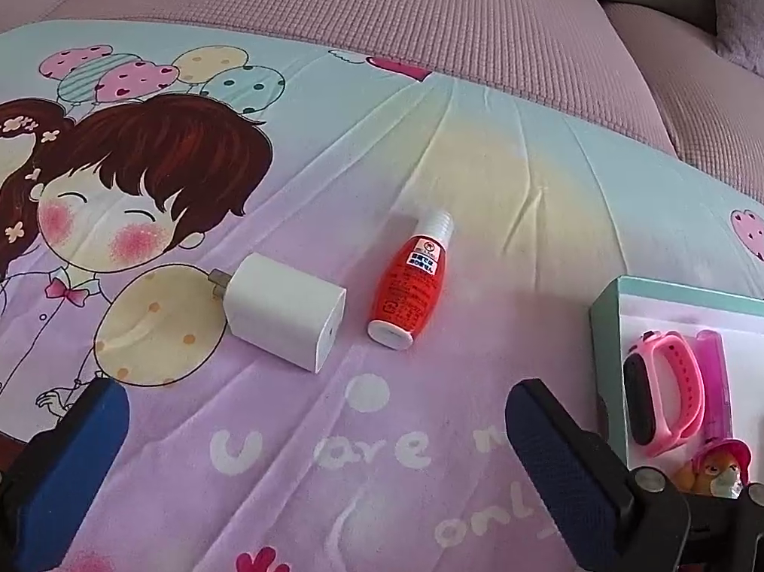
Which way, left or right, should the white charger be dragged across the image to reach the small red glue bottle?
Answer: Right.
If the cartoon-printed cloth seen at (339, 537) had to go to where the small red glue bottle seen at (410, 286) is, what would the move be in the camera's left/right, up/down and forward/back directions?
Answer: Right: 33 mm / up: 93 mm / forward: 48 mm.
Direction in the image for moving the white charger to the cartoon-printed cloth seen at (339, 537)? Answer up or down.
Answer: Down.
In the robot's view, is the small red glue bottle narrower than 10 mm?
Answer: No.
